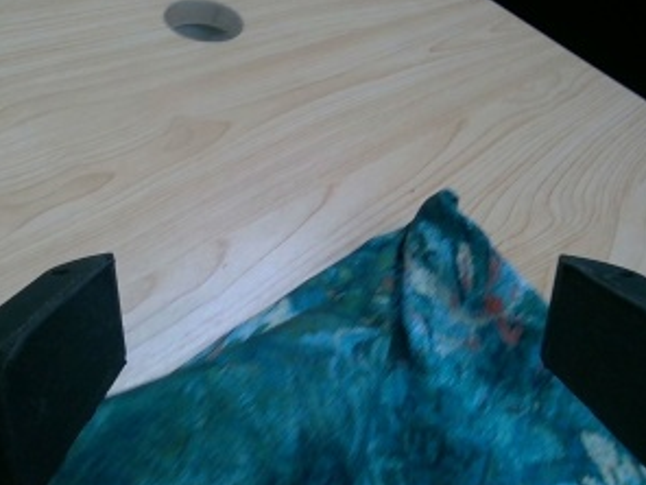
Input: Estimate depth: the spot at (575, 110). Give it in cm.
Output: 33.9
Input: Estimate depth: the spot at (18, 119). Give it in cm.
Output: 21.3
Input: Estimate depth: the spot at (583, 138). Give it in cm.
Output: 32.0
